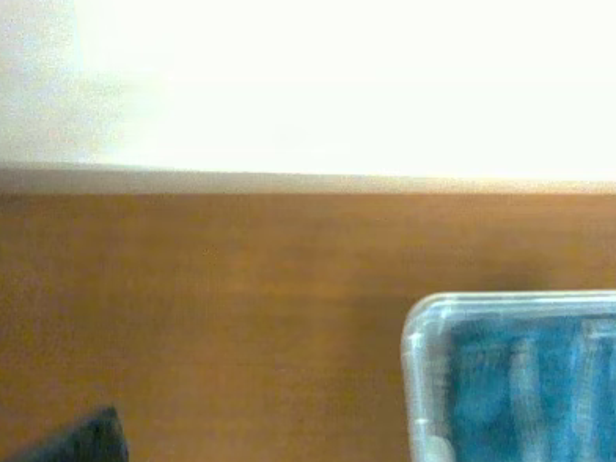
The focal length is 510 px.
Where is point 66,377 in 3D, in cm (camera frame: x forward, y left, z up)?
(50.0, 22.1, -13.7)

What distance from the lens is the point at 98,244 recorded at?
0.567 metres

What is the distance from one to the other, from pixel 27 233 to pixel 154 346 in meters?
0.199

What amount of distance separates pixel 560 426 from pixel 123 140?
1.645 ft

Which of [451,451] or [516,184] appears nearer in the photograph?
[451,451]

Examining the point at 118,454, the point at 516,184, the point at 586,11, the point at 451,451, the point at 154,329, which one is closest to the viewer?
the point at 118,454

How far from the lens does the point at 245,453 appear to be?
1.474 ft

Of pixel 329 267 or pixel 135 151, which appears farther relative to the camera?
pixel 135 151

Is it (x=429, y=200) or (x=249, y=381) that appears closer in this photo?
(x=249, y=381)

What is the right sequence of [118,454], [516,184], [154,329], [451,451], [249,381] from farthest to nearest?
[516,184] → [154,329] → [249,381] → [451,451] → [118,454]

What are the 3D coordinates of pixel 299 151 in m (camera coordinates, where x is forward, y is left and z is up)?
(0.566, 0.007, 0.086)

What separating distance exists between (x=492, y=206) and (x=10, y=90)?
0.496 meters

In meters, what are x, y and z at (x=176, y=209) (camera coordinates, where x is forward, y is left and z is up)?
(0.580, 0.139, 0.022)

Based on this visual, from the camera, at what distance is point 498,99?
1.534ft

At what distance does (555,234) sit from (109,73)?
1.543 feet

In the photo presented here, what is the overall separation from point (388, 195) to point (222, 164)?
0.192 meters

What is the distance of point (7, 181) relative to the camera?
24.32 inches

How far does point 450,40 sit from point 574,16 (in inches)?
3.87

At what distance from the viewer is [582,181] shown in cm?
55.3

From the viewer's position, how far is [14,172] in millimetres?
624

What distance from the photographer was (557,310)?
0.346m

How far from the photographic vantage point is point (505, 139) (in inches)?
20.23

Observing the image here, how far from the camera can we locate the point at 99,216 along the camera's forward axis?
585mm
